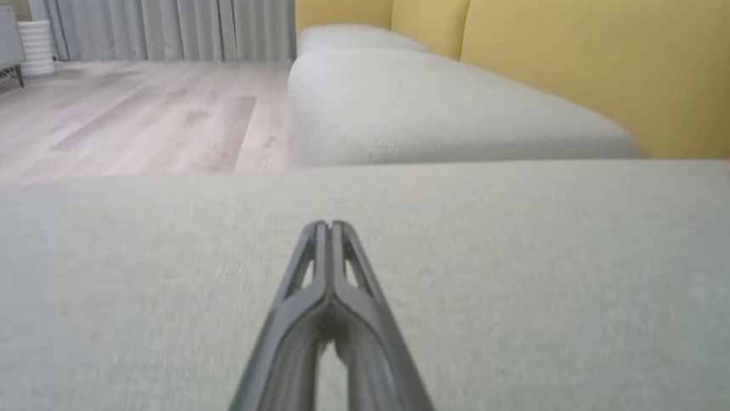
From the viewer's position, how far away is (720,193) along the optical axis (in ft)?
1.396

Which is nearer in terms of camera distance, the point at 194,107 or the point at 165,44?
the point at 194,107

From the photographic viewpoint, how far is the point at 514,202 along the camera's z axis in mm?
371

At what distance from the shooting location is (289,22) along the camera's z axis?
3403 mm

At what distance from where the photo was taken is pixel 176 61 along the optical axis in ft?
10.773

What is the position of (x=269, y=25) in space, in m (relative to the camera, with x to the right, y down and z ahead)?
(-0.798, -1.503, 3.379)

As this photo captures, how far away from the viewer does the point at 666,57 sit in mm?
768

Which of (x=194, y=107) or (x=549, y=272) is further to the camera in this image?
(x=194, y=107)

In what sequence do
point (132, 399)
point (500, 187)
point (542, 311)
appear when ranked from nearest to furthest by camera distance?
point (132, 399), point (542, 311), point (500, 187)

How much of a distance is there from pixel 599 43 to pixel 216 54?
3175 millimetres

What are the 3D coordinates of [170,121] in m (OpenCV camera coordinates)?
(-0.881, -0.381, 1.804)

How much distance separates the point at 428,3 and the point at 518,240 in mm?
1929

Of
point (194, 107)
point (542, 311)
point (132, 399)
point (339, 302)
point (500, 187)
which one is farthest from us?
point (194, 107)

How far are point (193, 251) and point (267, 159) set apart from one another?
1.216 m

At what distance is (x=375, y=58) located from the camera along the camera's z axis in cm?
122.2

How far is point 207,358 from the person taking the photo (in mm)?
205

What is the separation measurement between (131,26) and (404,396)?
3946 millimetres

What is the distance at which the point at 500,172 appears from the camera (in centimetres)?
44.5

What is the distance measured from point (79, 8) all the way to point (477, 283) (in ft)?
13.037

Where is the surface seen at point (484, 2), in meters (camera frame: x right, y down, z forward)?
(0.411, -0.701, 1.463)

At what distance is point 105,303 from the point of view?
0.766 ft

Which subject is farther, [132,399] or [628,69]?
[628,69]

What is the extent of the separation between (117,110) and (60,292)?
206.1 cm
